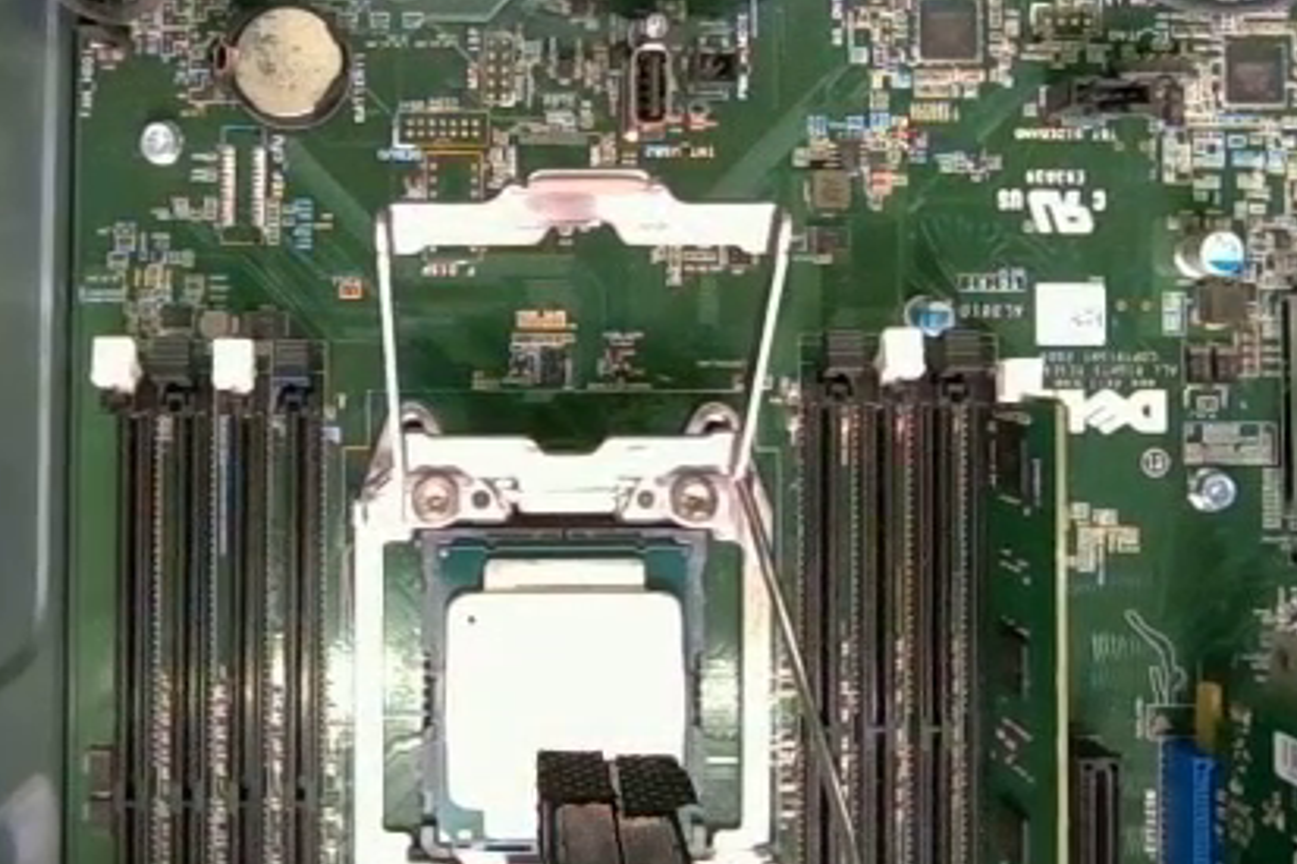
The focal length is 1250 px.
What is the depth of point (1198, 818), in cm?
21.8
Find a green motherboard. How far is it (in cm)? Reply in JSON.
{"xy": [1000, 350], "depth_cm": 23.0}
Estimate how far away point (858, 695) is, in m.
0.226
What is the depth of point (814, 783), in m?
0.226
